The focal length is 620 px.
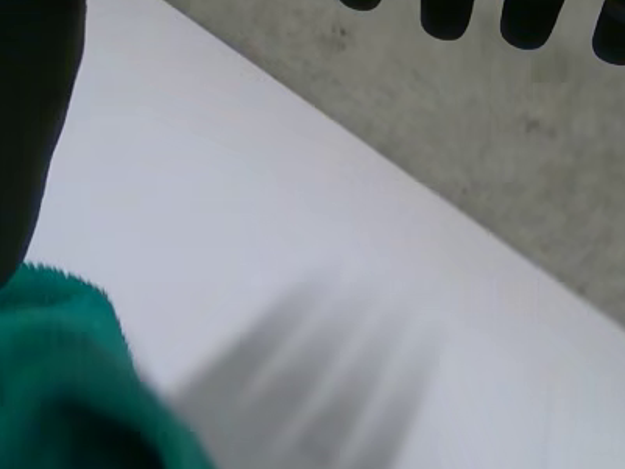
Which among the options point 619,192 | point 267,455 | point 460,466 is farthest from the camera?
point 619,192

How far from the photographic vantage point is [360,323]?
35.9 centimetres

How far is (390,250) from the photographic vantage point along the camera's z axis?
17.99 inches

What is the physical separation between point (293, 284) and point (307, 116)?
28.2 centimetres

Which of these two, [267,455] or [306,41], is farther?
[306,41]

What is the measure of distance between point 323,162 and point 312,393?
0.883ft

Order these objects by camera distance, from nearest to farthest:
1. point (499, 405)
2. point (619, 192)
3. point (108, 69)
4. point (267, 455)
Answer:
point (267, 455) < point (499, 405) < point (108, 69) < point (619, 192)

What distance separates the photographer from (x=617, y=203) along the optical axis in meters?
0.549

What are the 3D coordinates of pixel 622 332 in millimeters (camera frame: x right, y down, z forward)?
(298, 94, 575)

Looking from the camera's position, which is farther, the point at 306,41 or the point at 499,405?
the point at 306,41

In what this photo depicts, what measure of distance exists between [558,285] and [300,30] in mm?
357

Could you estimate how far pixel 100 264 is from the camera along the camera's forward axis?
29.5 cm

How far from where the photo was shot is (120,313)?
27.6 centimetres

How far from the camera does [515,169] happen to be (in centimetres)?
57.6

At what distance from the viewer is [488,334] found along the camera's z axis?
42.9 cm

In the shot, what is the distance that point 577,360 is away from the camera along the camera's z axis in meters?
0.473

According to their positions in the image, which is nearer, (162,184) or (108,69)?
(162,184)

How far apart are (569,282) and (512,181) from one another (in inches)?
4.54

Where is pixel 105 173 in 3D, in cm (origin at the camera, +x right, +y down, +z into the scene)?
(-11.7, -3.4, 35.3)

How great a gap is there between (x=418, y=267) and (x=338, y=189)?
9.3 centimetres

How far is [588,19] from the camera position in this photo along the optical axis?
513 millimetres

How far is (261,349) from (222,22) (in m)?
0.447

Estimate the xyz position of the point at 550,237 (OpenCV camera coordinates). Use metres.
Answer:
(0.230, 0.003, 0.583)
